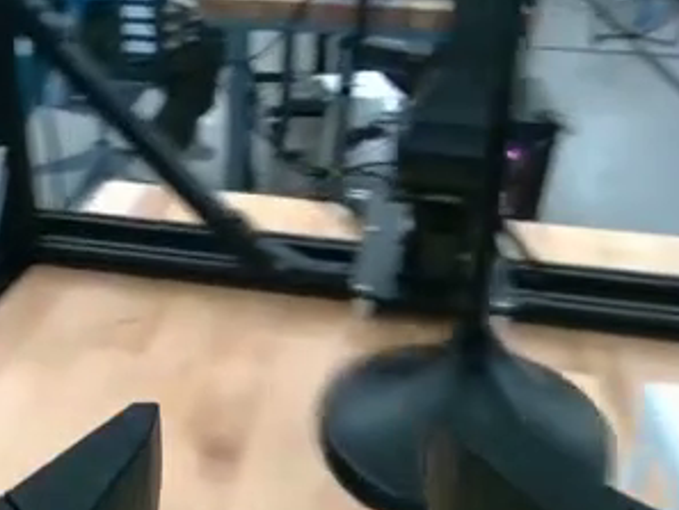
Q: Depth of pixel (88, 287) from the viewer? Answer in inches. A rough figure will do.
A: 24 in.
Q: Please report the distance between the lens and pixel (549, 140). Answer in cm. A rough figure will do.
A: 218 cm.
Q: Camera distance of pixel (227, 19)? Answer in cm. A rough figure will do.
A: 175 cm.
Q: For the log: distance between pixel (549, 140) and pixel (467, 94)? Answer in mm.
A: 1724 mm.
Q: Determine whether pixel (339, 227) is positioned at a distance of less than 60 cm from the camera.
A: No.
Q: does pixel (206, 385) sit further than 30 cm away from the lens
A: Yes.
